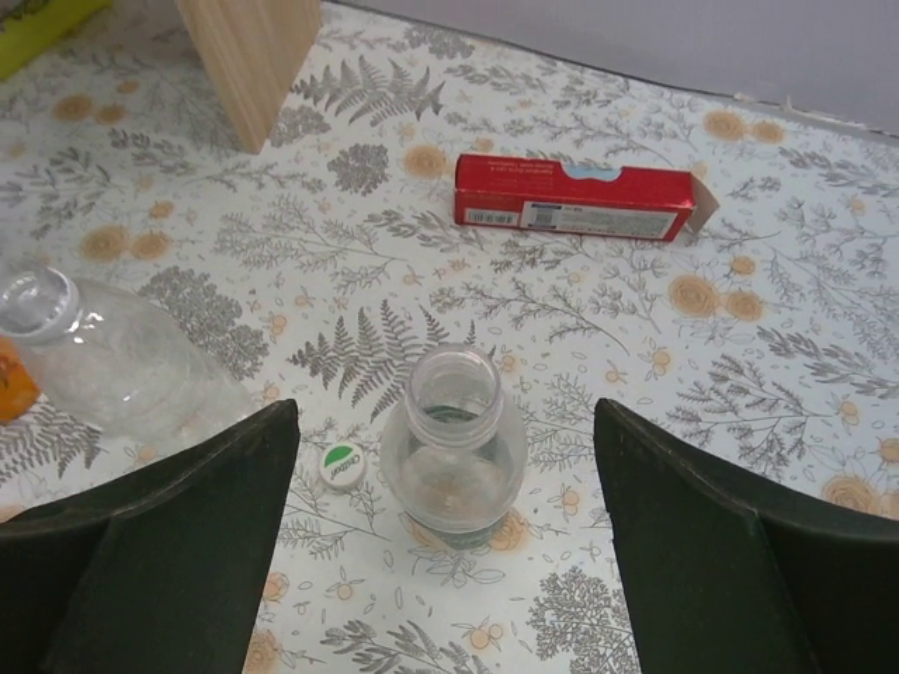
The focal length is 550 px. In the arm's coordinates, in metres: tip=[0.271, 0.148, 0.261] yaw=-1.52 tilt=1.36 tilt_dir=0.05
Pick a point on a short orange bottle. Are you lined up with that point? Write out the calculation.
Short orange bottle: at (20, 392)
Where the gripper would land, going straight down: (452, 503)
Error right in the image: about -0.311 m
Error up in the image: about 0.099 m
Image right, in the arm's axes = (cos(yaw), sin(yaw)) = (cos(-1.52), sin(-1.52)) = (0.051, -0.999)
Image up, in the arm's axes = (-sin(yaw), cos(yaw)) = (0.999, 0.051)
Move = error right * image right + error up * image up = -0.311 * (0.051, -0.999) + 0.099 * (0.999, 0.051) = (0.083, 0.316) m
Goal = tip + move = (0.271, 0.148) + (0.083, 0.316) = (0.354, 0.464) m
Distance to move = sqrt(0.083^2 + 0.316^2) = 0.327 m
Lined up (within 0.02 m)? 0.327 >= 0.02, so no
